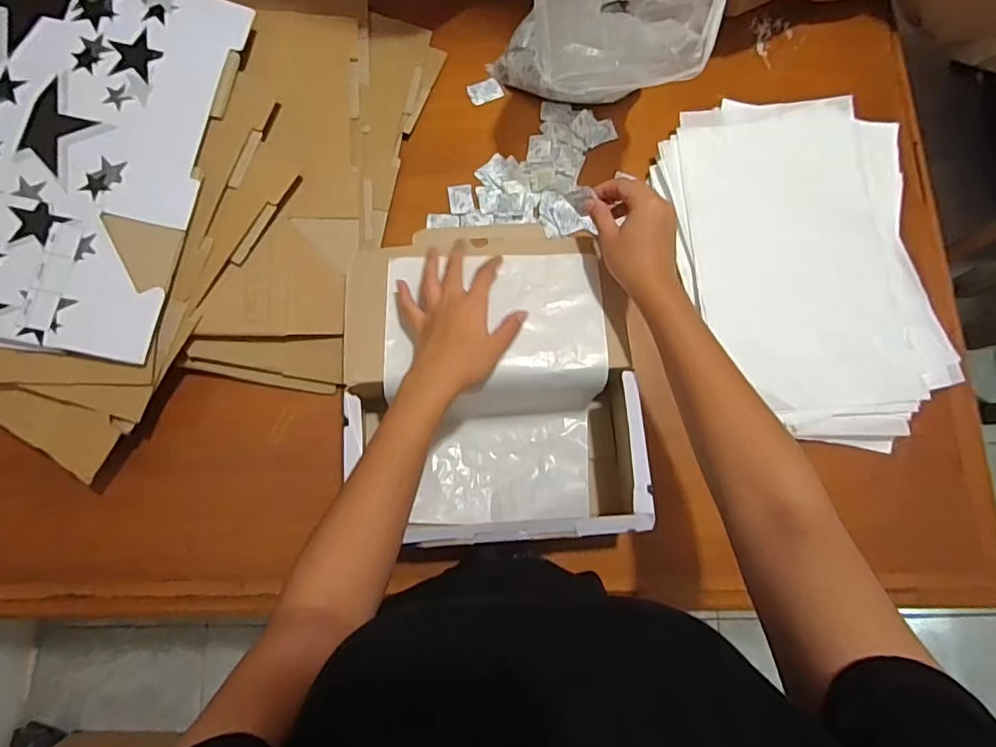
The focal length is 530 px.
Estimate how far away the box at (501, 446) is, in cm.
55.4
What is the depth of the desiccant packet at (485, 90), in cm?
67.8
